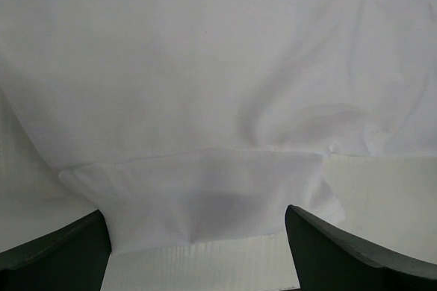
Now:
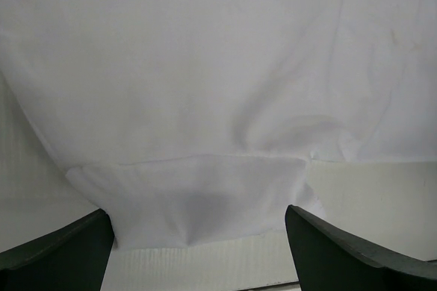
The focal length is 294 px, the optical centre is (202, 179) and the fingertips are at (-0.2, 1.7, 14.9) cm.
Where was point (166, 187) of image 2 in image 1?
[164, 186]
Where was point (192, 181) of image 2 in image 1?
[194, 179]
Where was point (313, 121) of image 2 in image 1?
[333, 110]
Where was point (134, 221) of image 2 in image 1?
[132, 222]
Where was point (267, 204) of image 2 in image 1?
[277, 203]
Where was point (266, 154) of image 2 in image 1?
[278, 148]
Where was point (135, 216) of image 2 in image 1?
[132, 217]
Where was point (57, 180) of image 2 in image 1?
[52, 180]
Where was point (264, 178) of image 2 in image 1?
[275, 175]
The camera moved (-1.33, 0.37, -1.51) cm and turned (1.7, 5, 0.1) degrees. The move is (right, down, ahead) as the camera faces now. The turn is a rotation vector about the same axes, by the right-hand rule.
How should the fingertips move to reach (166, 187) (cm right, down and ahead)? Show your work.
Same point in image 1: (164, 186)
Lens distortion: small
Without the rotation = (164, 186) rotated by (-1.7, -5, -0.1) degrees = (138, 195)
Parallax in x = 138 - 166 = -28 px
Pixels from centre = 138 - 202 = -64 px
Depth = (focal length * move right - pixels from centre * move ahead) / parallax = (294 * (-1.33) - (-64) * (-1.51)) / (-28) = (-391.02 - 96.64) / (-28) = -487.66 / (-28) = 17.4 cm
Right of the camera = (x - centre x) * depth / focal length = (166 - 202) * 17.4 / 294 = -2.1 cm
Down from the camera = (y - centre y) * depth / focal length = (187 - 179) * 17.4 / 294 = 0.5 cm
From the fingertips = (right, down, depth) - fingertips = (-2.1, 0.5, 17.4) - (-0.2, 1.7, 14.9) = (-1.9, -1.2, 2.5) cm
Would the fingertips close on that exact spot? no
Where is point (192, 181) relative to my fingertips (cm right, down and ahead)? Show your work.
Same point in image 1: (194, 179)
Lens distortion: small
Without the rotation = (194, 179) rotated by (-1.7, -5, -0.1) degrees = (168, 188)
Parallax in x = 168 - 192 = -24 px
Pixels from centre = 168 - 202 = -34 px
Depth = (focal length * move right - pixels from centre * move ahead) / parallax = (294 * (-1.33) - (-34) * (-1.51)) / (-24) = (-391.02 - 51.34) / (-24) = -442.36 / (-24) = 18.4 cm
Right of the camera = (x - centre x) * depth / focal length = (192 - 202) * 18.4 / 294 = -0.6 cm
Down from the camera = (y - centre y) * depth / focal length = (181 - 179) * 18.4 / 294 = 0.1 cm
From the fingertips = (right, down, depth) - fingertips = (-0.6, 0.1, 18.4) - (-0.2, 1.7, 14.9) = (-0.4, -1.6, 3.5) cm
Would the fingertips close on that exact spot? no
